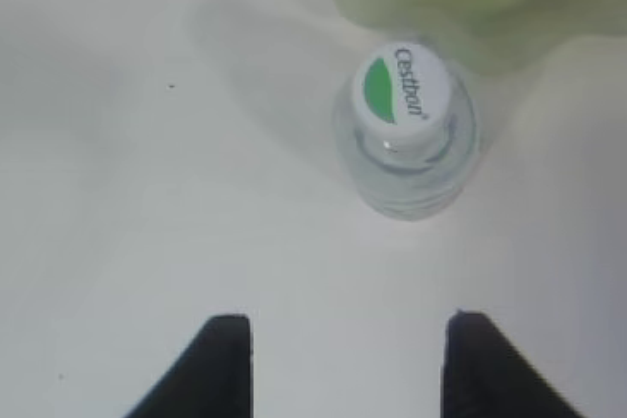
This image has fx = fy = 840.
**Compute the depth of the bottle in camera coordinates.
Options: 45.9 centimeters | 26.2 centimeters**
26.2 centimeters

**What lateral offset do the fingertips have to make up to be aligned with the bottle?
Options: right: 2.1 centimeters | left: 2.1 centimeters**
right: 2.1 centimeters

